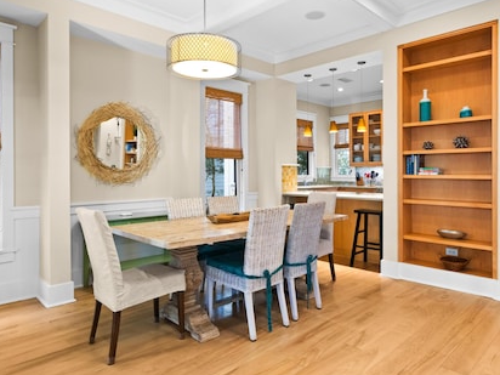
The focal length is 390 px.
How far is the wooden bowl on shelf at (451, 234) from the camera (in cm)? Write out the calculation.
Edge pixels: (436, 232), (466, 235)
Real span ≈ 30.9 cm
Apparent span = √((466 - 436)² + (235 - 232)²) = 30 px
Depth = focal length · real span / apparent span = 390 · 30.9 / 30 = 401.7 cm
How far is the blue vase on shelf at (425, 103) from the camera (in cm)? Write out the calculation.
Edge pixels: (425, 88), (424, 122)
Real span ≈ 35.7 cm
Apparent span = √((425 - 424)² + (122 - 88)²) = 34 px
Depth = focal length · real span / apparent span = 390 · 35.7 / 34 = 409.5 cm
